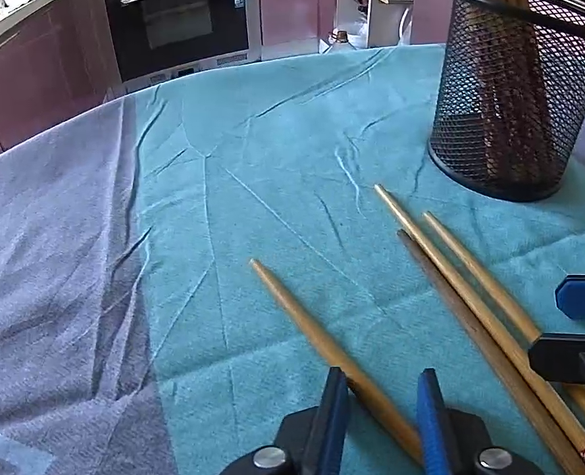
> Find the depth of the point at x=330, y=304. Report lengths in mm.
Somewhere near 147 mm.
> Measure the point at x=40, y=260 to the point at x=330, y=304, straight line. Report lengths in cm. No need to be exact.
15 cm or so.
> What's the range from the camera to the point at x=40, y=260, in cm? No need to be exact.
Looks like 18 cm.
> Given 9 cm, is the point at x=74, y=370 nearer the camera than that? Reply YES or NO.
NO
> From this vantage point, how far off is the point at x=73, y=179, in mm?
Looks like 226 mm.
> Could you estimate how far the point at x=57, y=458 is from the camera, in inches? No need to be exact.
4 in from the camera.
